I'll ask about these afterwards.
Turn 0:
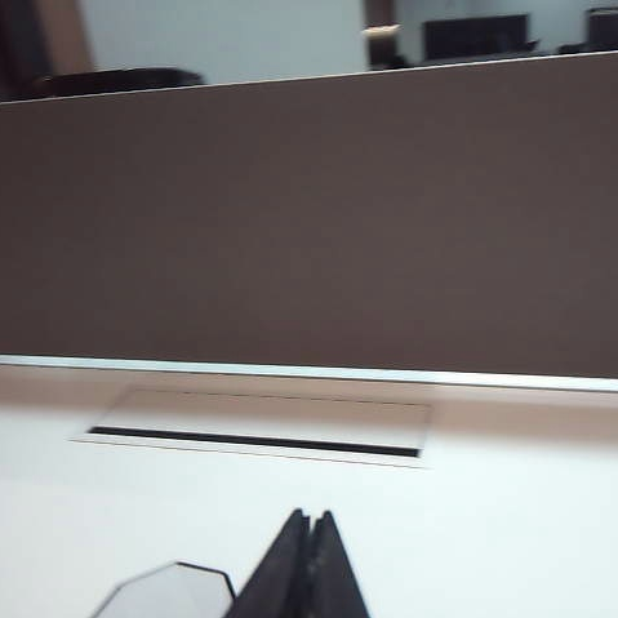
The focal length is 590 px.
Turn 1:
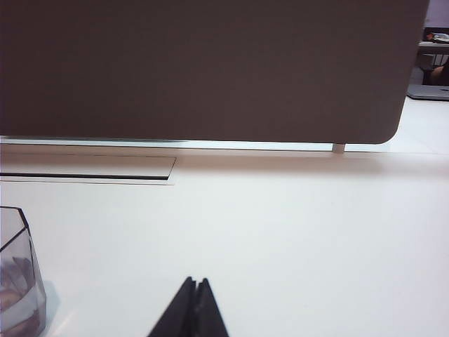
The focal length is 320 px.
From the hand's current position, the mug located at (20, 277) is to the left.
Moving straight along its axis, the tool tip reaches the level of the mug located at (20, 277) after 91 mm.
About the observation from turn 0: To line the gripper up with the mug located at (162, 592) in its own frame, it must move 226 mm down.
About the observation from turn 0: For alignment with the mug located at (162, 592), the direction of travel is left.
